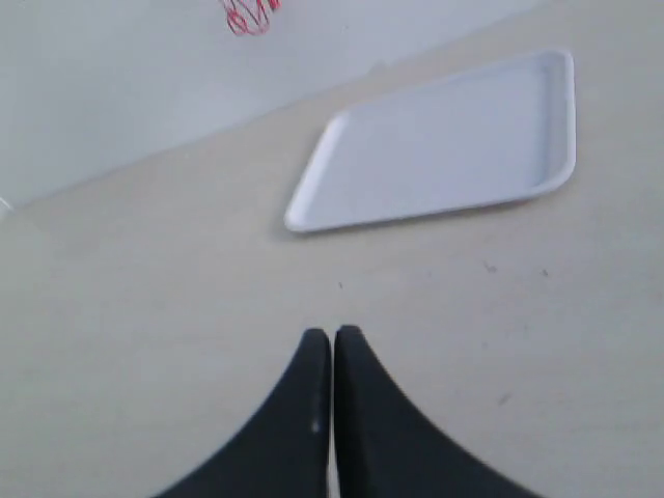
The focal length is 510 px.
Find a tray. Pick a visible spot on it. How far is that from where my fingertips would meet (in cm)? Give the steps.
Where the fingertips would meet: at (337, 372), depth ≈ 12.0 cm
Tray: at (446, 145), depth ≈ 47.9 cm
Forward = object depth − fingertip depth = 47.9 − 12.0 = 35.9 cm
Right of the fingertips ≈ 10.7 cm
Down from the fingertips ≈ -11.1 cm
Total distance = √(forward² + right² + down²) = √(35.9² + 10.7² + (-11.1)²) = 39.1 cm
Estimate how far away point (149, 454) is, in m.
0.39
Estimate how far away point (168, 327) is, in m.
0.49
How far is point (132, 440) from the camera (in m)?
0.40
